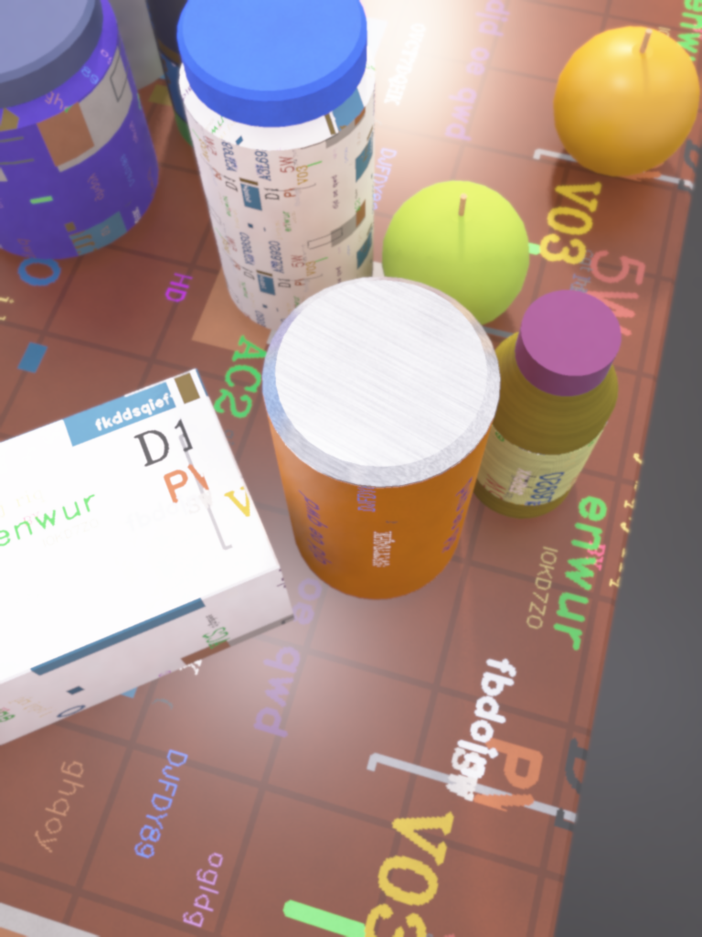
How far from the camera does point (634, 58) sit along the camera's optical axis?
15.18 inches

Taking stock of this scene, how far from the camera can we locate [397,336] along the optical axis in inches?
10.23

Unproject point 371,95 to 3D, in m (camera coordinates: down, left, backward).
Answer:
(-0.121, -0.007, -0.304)

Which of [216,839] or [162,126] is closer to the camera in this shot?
[216,839]

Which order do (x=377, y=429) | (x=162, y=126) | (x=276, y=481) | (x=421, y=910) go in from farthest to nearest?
(x=162, y=126)
(x=276, y=481)
(x=421, y=910)
(x=377, y=429)

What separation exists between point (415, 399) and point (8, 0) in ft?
0.738

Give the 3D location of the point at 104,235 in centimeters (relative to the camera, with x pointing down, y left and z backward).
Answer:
(-10.2, 10.8, -40.9)

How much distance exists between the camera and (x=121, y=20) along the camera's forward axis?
422mm

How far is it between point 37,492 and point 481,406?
0.482 feet

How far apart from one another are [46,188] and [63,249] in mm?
39

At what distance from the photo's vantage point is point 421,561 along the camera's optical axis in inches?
12.52

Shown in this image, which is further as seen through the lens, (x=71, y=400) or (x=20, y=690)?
(x=71, y=400)

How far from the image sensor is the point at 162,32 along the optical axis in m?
0.384

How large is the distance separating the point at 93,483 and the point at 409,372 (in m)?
0.114

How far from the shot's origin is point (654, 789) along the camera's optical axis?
1212 mm

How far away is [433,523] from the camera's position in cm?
28.6

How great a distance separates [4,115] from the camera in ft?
1.114
